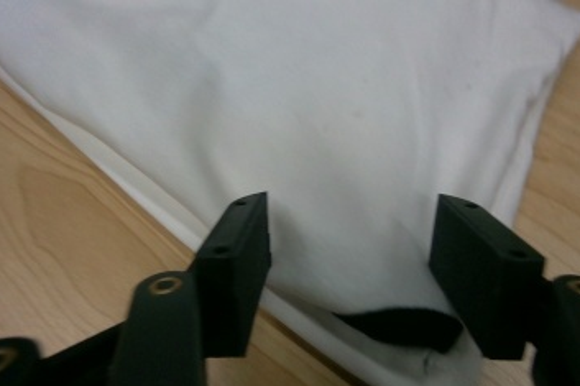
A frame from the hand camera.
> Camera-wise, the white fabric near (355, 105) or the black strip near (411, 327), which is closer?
black strip
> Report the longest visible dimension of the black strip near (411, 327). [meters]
0.031
